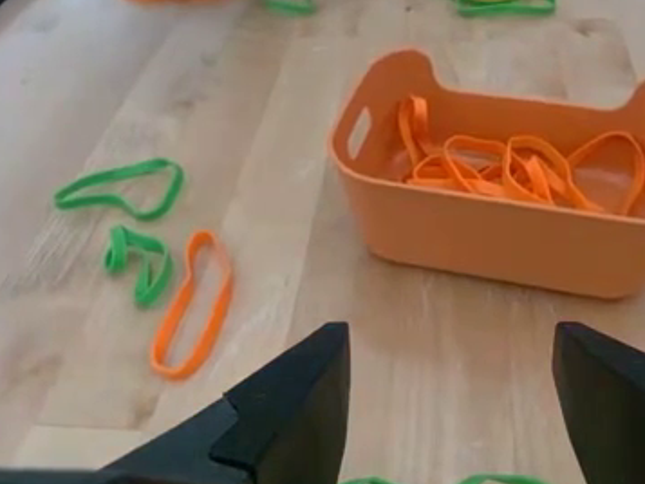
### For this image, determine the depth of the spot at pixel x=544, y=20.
Maybe 0.410 metres.

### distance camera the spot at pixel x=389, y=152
I'd say 0.305 metres.

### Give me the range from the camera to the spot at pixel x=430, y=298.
About 0.257 metres.

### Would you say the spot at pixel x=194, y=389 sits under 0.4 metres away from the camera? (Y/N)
Y

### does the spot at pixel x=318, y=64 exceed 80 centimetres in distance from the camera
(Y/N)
N

